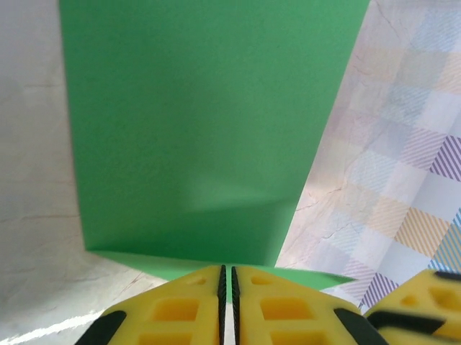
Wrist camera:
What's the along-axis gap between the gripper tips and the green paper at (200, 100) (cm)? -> 2.2
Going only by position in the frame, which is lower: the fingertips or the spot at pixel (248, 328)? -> the spot at pixel (248, 328)
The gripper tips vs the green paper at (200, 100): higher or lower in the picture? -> lower
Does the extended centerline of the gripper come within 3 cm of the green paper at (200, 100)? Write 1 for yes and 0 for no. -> 0
